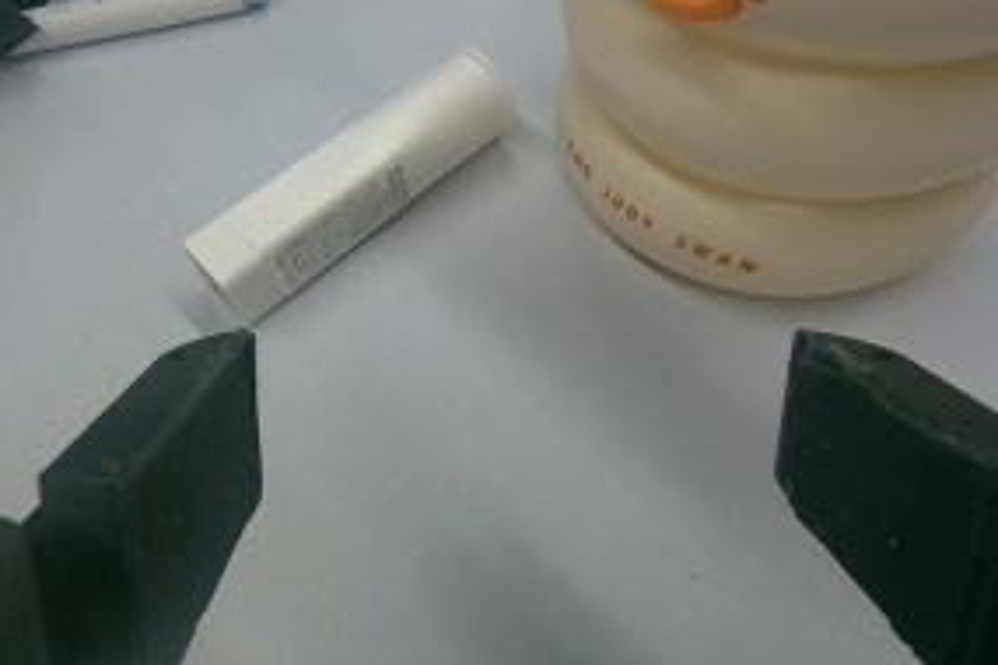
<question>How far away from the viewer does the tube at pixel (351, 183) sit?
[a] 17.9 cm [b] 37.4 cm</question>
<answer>a</answer>
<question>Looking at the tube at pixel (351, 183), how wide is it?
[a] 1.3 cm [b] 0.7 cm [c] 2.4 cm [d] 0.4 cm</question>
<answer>c</answer>
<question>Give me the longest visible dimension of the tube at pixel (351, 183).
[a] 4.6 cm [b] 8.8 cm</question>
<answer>b</answer>
